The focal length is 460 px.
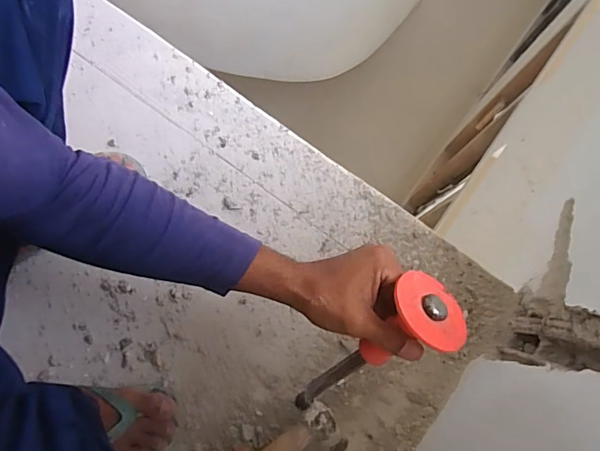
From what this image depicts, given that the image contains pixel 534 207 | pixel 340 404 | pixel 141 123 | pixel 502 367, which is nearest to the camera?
pixel 502 367

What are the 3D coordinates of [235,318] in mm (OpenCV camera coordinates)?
(-91, 132, 656)

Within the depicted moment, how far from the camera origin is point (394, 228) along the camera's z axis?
2.260 feet

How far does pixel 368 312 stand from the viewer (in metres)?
0.419

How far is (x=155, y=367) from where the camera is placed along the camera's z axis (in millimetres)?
641

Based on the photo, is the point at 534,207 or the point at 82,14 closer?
the point at 82,14

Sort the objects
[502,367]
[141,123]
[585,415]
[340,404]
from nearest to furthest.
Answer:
[585,415], [502,367], [340,404], [141,123]

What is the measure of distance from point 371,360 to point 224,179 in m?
0.360

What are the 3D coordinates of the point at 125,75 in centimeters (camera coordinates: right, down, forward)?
(-27.3, -23.4, 71.8)

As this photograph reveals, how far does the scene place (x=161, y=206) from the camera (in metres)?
0.416

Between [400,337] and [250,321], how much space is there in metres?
0.292

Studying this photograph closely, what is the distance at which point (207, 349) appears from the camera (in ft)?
2.133

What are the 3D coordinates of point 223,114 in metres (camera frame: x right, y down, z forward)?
(-0.118, -0.171, 0.710)

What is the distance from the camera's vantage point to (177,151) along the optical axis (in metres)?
0.702

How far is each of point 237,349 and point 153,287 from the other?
150mm

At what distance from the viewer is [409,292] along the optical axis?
16.25 inches

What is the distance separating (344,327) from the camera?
41.5 centimetres

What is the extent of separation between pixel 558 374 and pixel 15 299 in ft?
2.273

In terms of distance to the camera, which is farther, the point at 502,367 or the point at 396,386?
the point at 396,386

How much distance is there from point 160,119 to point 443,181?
94.66 inches

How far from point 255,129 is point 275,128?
0.031 m

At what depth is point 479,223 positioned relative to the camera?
1.242m

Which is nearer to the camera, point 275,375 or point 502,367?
point 502,367
